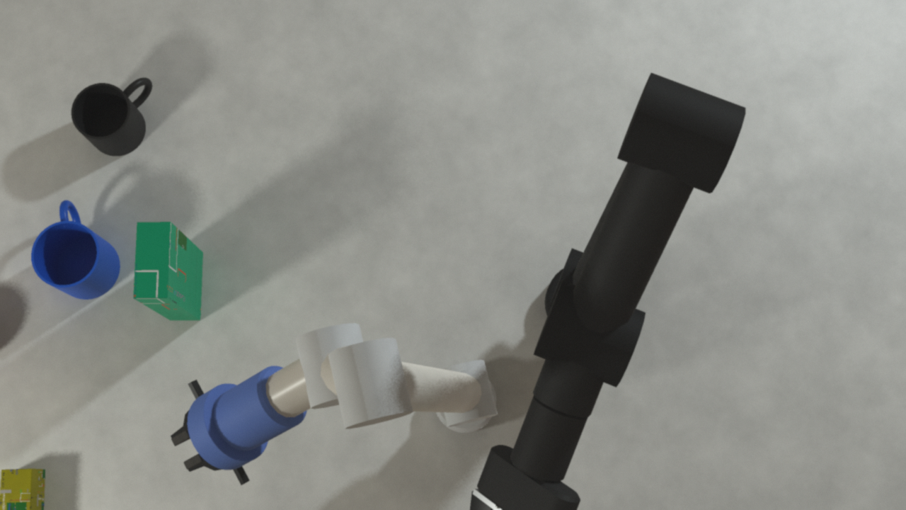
I need to know which is nearer the camera, the mug at [110, 115] or the box at [168, 271].
A) the box B) the mug
Answer: A
Point [716, 163] is less than 50cm from camera, true?
A) Yes B) No
Answer: B
camera to point [141, 103] distance pls
A) 327cm B) 152cm C) 702cm
Answer: B
what depth is point [106, 289] at
A) 253cm B) 148cm
Answer: B
